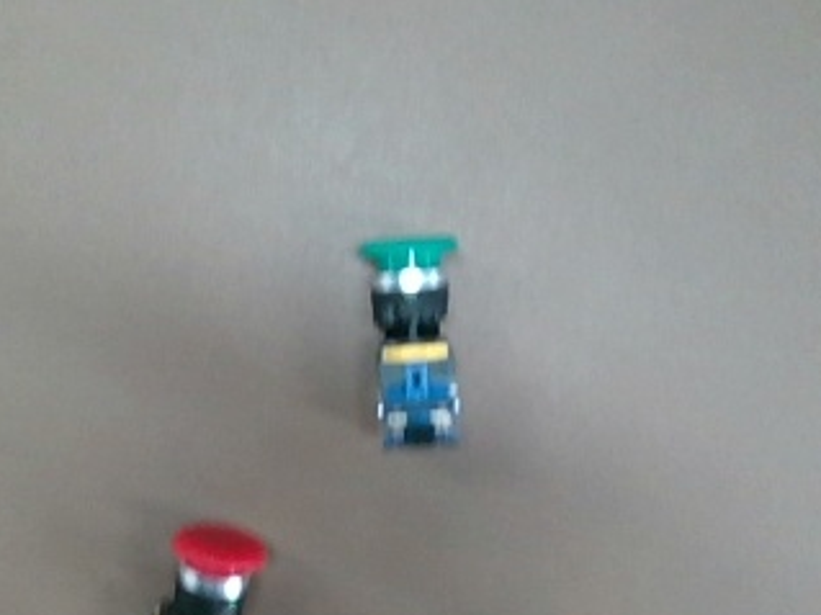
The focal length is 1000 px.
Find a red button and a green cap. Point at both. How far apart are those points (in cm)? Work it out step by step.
Red button: at (209, 549), depth: about 39.8 cm
Green cap: at (387, 253), depth: about 36.7 cm
Difference in the image plane: about 13.1 cm
Depth difference = 39.8 - 36.7 = 3.1 cm
Straight-line distance = sqrt(difference in the image plane^2 + depth difference^2) = sqrt(13.1^2 + 3.1^2) = 13.5 cm
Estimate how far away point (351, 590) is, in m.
0.419
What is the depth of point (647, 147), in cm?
38.0
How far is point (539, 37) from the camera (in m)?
0.375
